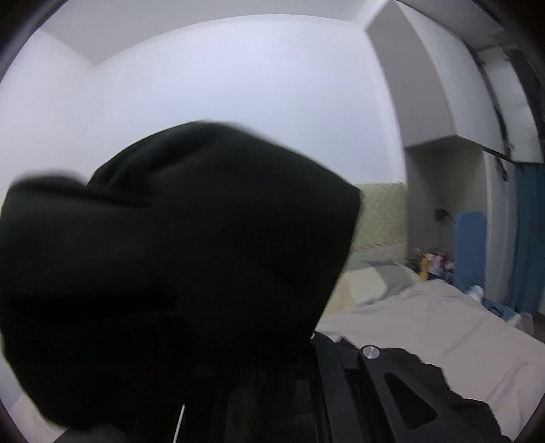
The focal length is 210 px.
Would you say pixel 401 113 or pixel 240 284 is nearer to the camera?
pixel 240 284

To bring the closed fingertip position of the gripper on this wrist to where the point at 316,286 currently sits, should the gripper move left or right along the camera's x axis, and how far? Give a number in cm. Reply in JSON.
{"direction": "right", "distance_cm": 1.8}

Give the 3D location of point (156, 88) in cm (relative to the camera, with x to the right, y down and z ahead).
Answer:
(-77.1, -100.9, 98.8)

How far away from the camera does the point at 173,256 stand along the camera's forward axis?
0.067 metres

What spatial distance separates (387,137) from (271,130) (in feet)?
2.506

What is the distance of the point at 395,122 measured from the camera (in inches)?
40.49

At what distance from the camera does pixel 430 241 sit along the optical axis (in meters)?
1.146

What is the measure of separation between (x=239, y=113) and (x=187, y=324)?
1247 mm

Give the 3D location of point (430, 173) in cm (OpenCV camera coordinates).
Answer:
(109.0, -43.1, 106.5)

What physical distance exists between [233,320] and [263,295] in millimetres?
14

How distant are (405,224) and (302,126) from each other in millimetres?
857

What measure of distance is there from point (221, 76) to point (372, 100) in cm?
99.4

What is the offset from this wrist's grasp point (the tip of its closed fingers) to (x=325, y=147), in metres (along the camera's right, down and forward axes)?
(0.320, -0.553, 0.971)

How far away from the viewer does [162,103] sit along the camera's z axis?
1.015m

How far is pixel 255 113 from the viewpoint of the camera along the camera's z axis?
1057mm

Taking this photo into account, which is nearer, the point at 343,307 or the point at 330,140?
the point at 343,307

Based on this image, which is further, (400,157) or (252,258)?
(400,157)

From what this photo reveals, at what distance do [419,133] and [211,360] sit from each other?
1.333m

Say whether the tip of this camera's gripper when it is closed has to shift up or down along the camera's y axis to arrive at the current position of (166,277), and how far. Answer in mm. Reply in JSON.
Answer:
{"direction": "up", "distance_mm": 21}

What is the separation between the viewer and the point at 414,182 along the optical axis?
1.074 metres

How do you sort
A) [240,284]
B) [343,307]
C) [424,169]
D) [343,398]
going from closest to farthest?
[343,398]
[240,284]
[343,307]
[424,169]

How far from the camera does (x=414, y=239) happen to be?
1133 millimetres

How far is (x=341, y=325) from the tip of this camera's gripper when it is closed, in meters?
0.654

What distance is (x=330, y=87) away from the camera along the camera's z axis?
1.034 meters

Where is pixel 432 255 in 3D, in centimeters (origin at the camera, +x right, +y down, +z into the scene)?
(112.3, 12.7, 111.6)

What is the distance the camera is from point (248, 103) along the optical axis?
1044 mm

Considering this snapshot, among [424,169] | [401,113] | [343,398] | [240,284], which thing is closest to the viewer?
[343,398]
